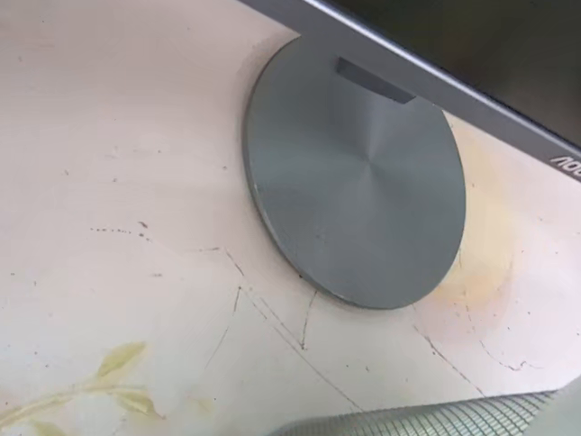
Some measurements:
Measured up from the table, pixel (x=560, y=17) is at 0.239m.
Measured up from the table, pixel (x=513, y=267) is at 0.000m.
